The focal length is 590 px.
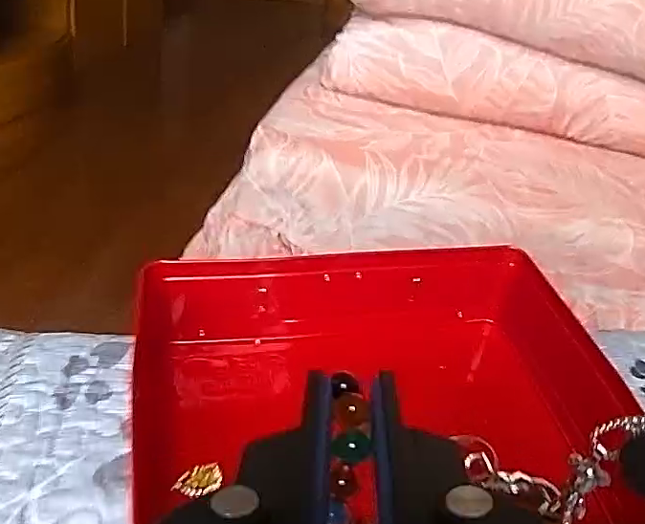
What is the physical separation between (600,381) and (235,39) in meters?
2.704

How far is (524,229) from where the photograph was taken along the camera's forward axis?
2.251ft

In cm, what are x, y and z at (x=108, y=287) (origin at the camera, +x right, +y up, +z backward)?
(-44.0, -5.3, -115.8)

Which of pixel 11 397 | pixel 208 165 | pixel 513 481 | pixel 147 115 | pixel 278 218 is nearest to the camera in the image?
pixel 513 481

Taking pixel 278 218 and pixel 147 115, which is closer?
pixel 278 218

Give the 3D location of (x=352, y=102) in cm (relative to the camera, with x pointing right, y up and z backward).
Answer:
(4.4, 23.9, -86.2)

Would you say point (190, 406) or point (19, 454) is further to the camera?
point (190, 406)

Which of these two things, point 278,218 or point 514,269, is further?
point 278,218

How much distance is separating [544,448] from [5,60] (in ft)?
6.089

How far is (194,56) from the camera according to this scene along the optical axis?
7.903 feet

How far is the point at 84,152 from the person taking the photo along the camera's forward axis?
62.78 inches

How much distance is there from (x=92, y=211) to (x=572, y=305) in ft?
3.654

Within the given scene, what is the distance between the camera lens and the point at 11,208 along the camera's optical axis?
1332mm

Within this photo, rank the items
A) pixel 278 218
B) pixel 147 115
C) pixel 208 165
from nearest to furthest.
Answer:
pixel 278 218 < pixel 208 165 < pixel 147 115

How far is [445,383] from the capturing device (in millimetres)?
362

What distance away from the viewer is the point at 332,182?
28.33 inches

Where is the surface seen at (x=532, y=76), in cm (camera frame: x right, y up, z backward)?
(30.5, 27.2, -79.2)

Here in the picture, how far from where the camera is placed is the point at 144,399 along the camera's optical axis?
27.4cm

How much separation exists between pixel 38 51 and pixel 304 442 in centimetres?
198.0

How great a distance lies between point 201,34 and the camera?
106.78 inches

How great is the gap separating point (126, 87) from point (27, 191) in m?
0.788

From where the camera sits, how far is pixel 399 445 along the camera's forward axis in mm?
94
